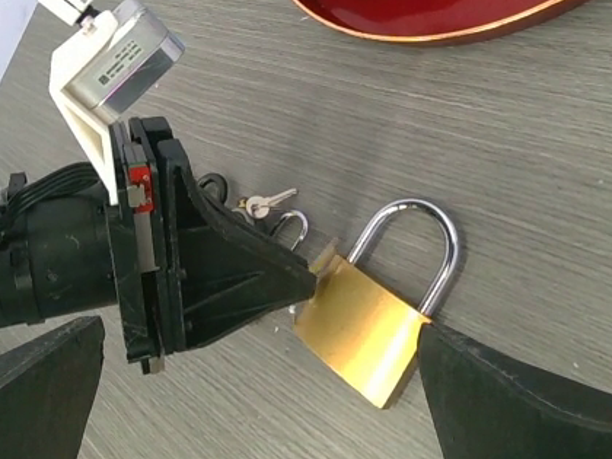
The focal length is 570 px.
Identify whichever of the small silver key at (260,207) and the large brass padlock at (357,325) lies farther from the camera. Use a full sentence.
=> Between the small silver key at (260,207) and the large brass padlock at (357,325), the object deeper in the scene is the small silver key.
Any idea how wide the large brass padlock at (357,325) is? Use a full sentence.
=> The estimated width of the large brass padlock at (357,325) is 6.9 cm.
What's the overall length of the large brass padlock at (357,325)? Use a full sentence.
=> The object referred to as the large brass padlock at (357,325) is roughly 10.2 cm long.
